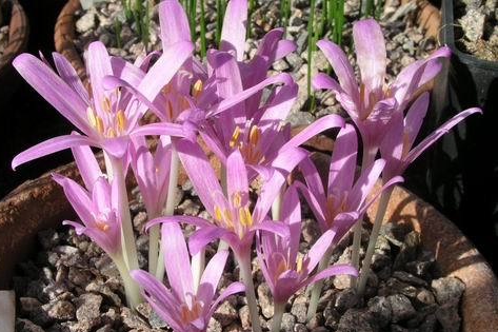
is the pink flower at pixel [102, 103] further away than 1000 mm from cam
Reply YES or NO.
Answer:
NO
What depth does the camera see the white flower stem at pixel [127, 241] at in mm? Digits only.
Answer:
505
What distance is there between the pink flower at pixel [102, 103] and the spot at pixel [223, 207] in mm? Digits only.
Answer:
61
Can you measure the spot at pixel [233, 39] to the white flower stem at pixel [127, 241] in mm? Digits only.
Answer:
92
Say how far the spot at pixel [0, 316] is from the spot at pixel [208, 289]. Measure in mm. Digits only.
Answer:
94
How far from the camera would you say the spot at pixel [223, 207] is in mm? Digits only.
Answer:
458
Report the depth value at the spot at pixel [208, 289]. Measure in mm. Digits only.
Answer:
467
